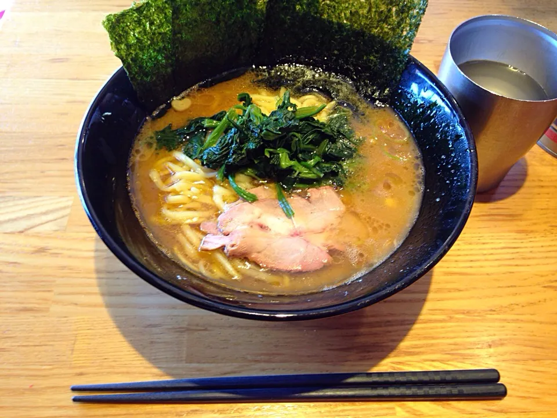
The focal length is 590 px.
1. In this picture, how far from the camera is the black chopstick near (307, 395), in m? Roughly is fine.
By my estimate, the black chopstick near (307, 395) is 0.30 meters from the camera.
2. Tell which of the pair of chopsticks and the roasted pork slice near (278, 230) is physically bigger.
For the roasted pork slice near (278, 230) versus the pair of chopsticks, the larger object is the pair of chopsticks.
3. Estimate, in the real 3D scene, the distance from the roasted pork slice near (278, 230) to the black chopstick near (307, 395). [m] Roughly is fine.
The actual distance between the roasted pork slice near (278, 230) and the black chopstick near (307, 395) is close to 0.09 meters.
